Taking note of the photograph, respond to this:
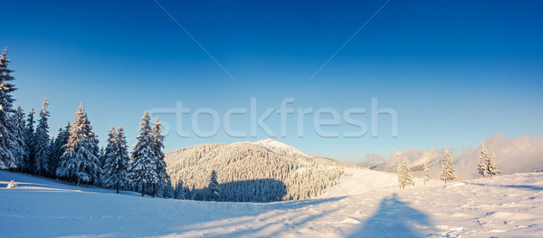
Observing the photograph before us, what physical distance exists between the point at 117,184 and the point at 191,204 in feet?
100

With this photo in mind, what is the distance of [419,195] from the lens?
1689 centimetres

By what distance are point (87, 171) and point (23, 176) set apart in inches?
287

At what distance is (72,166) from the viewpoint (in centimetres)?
3609

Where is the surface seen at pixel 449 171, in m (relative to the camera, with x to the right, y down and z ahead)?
(42.13, 12.44, 57.91)

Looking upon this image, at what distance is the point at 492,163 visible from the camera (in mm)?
53094

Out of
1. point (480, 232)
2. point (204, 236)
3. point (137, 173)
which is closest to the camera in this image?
point (480, 232)

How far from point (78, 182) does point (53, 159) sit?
36.7ft

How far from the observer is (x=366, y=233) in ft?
27.3

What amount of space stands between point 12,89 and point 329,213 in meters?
33.2

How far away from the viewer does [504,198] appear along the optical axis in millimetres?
10500

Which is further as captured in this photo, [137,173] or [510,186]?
[137,173]

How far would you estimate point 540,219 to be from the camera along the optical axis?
6770mm

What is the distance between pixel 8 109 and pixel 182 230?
28866 millimetres

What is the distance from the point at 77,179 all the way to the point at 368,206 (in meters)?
45.9

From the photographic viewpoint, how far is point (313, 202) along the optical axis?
69.9 feet

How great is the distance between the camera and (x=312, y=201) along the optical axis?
74.2 ft

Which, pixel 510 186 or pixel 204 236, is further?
pixel 510 186

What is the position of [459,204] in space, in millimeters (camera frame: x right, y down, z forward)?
(8613, 3902, 11211)

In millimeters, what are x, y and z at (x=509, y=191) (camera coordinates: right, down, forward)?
(11807, 3598, 12148)

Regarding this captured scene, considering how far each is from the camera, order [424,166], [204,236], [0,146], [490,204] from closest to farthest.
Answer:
[204,236], [490,204], [0,146], [424,166]

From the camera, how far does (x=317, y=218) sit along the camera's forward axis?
11602mm

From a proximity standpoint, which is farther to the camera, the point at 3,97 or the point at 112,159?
the point at 112,159
